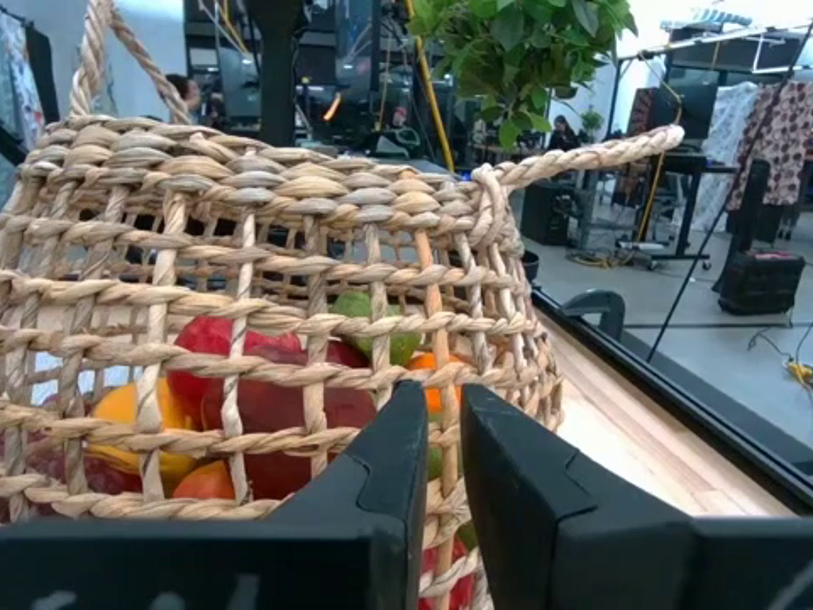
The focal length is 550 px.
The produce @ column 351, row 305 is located 0.10 meters from the end effector's fingertips.
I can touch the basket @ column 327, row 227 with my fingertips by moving 0.04 meters left, 0.01 meters up and 0.11 meters forward.
